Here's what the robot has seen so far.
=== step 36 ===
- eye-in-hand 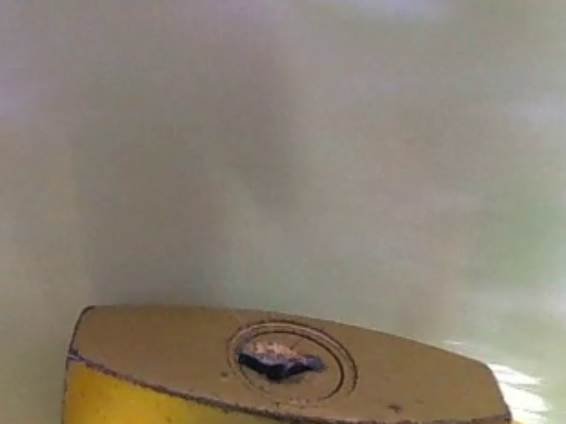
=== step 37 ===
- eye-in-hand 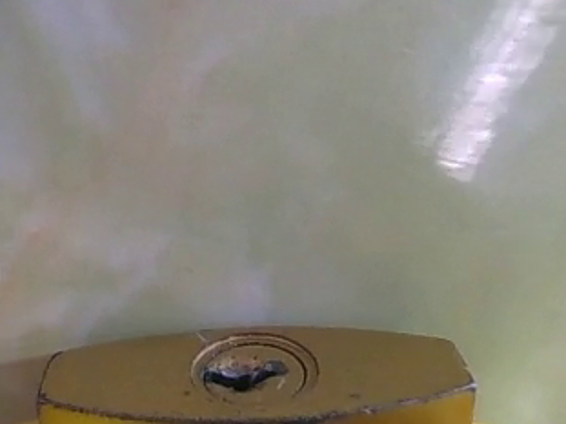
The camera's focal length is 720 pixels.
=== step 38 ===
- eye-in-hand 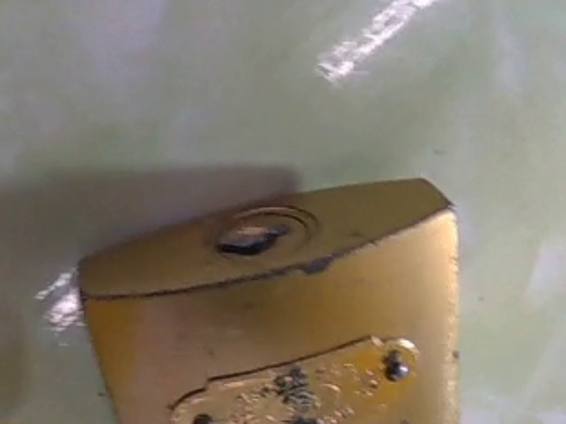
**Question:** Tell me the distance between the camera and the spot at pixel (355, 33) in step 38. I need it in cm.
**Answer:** 9.2 centimetres.

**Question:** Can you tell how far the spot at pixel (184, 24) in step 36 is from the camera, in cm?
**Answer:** 7.6 centimetres.

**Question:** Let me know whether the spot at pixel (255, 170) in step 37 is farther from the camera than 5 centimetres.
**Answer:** Yep.

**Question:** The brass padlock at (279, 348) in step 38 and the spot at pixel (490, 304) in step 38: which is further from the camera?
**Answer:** The spot at pixel (490, 304) in step 38.

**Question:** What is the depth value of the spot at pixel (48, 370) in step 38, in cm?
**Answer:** 10.0 centimetres.

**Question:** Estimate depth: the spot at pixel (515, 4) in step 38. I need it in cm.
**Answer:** 9.7 centimetres.

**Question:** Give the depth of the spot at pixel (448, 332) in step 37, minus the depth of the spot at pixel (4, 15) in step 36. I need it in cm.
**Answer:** 2.3 centimetres.

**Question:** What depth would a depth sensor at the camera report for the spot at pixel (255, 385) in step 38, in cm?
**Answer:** 8.6 centimetres.

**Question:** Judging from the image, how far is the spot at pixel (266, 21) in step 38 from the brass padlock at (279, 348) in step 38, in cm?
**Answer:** 4.0 centimetres.

